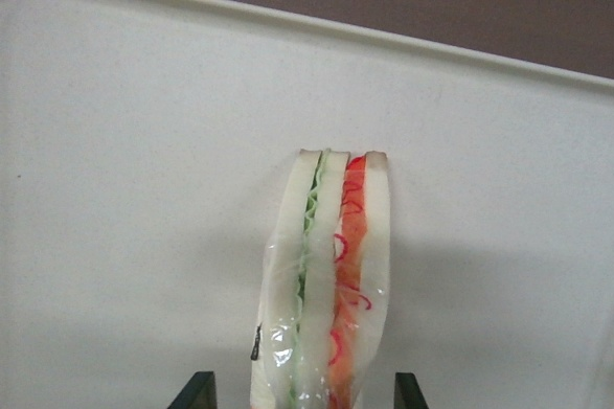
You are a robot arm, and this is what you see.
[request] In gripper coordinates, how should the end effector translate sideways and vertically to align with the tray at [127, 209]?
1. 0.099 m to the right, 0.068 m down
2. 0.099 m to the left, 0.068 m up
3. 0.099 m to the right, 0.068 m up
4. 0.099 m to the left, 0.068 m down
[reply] 2
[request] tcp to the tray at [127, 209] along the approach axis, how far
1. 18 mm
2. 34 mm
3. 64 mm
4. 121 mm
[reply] 3
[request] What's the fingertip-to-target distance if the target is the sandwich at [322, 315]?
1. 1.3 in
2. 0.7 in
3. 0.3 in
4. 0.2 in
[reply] 1
